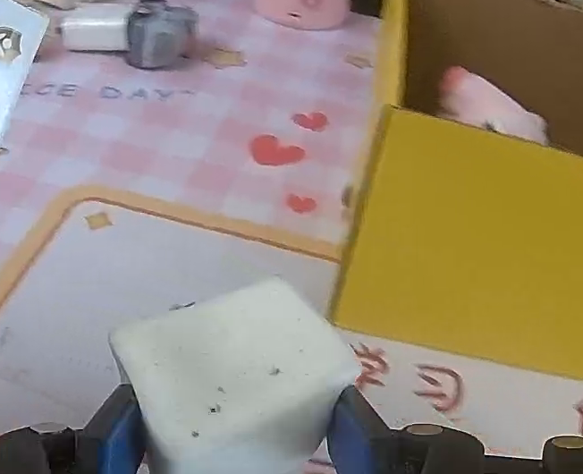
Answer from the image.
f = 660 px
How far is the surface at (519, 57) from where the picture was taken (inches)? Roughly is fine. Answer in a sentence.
The distance from the camera to the surface at (519, 57) is 17 inches.
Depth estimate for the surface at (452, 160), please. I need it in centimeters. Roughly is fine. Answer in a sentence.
The distance between the lens and the surface at (452, 160) is 24 centimeters.
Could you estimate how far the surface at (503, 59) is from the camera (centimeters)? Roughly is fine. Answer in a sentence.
The distance from the camera to the surface at (503, 59) is 42 centimeters.
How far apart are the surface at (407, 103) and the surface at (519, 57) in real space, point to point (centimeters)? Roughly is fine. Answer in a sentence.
The vector from the surface at (407, 103) to the surface at (519, 57) has a length of 9 centimeters.
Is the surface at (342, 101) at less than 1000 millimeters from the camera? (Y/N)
Y
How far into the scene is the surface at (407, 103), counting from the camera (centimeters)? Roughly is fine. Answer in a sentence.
The surface at (407, 103) sits 46 centimeters from the camera.
